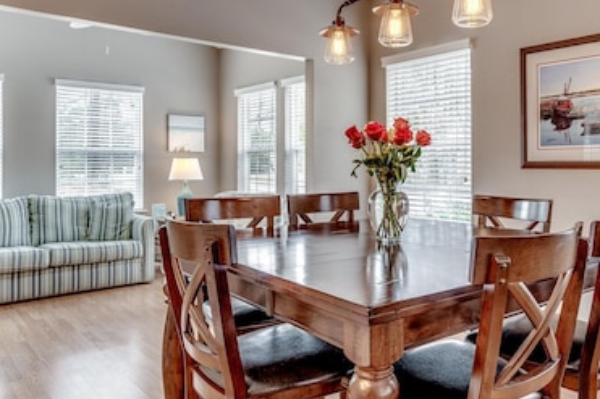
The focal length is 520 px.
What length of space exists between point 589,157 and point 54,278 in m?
4.71

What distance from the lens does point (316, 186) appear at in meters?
4.22

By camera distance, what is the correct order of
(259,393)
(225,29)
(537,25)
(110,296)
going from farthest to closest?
(110,296)
(225,29)
(537,25)
(259,393)

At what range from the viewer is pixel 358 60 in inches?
175

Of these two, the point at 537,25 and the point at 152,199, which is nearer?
the point at 537,25

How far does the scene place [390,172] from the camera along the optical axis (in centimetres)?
205

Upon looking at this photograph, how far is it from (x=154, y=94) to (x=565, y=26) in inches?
207

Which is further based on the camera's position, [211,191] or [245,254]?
[211,191]

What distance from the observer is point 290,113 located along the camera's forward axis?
20.0 feet

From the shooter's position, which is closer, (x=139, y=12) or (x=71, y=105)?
(x=139, y=12)

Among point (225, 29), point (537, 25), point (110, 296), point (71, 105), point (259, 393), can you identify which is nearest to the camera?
point (259, 393)

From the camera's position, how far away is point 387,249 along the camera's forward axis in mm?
2010

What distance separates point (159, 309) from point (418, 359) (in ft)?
11.4

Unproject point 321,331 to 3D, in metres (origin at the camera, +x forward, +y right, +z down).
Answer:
(1.45, 0.07, 0.35)

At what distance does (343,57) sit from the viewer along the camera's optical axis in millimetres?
2490

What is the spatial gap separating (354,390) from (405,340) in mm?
174

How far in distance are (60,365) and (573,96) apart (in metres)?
3.54

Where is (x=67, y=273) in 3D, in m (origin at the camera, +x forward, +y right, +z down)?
(5.34, -2.12, 0.67)

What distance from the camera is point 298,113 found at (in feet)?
19.5

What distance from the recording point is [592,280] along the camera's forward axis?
1733mm

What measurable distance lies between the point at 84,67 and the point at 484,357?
6260 mm

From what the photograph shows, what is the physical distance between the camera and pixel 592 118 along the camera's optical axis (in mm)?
2877

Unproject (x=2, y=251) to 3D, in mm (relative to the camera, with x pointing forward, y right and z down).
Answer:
(5117, -2565, 429)
